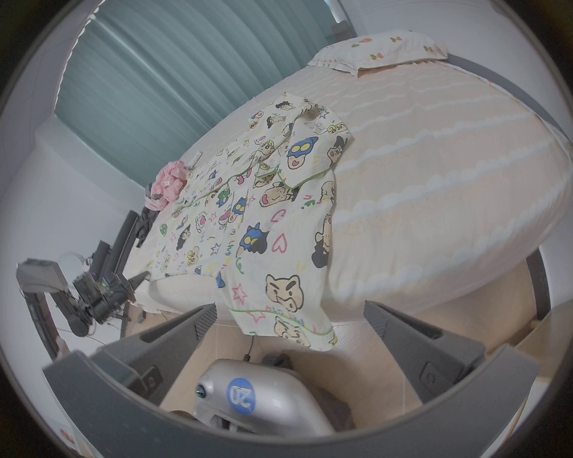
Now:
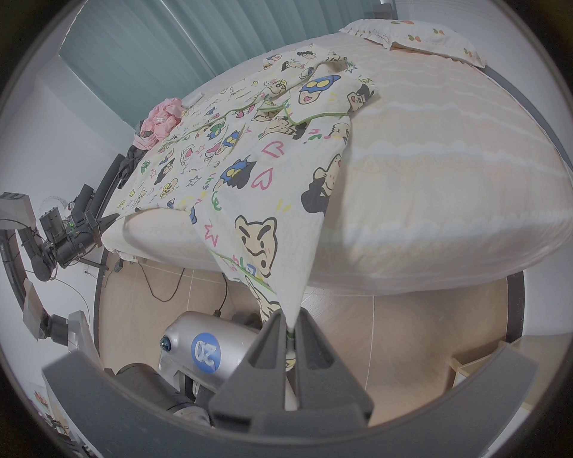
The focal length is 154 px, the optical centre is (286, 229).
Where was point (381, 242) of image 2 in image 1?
[374, 290]
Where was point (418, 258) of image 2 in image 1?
[411, 294]
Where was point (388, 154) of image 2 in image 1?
[370, 212]
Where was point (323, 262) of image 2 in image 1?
[332, 310]
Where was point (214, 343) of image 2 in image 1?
[248, 386]
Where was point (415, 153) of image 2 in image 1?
[394, 204]
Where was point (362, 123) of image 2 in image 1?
[345, 182]
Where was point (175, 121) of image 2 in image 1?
[182, 183]
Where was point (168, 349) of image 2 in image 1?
[204, 396]
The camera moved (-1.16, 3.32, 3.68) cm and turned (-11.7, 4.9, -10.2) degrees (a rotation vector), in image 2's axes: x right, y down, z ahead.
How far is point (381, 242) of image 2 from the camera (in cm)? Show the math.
Same point in image 1: (374, 290)
Lens distortion: too large to triangulate
Estimated depth ≈ 11.1 cm
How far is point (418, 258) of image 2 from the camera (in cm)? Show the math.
Same point in image 1: (411, 294)
Lens distortion: too large to triangulate
Estimated depth ≈ 10.7 cm
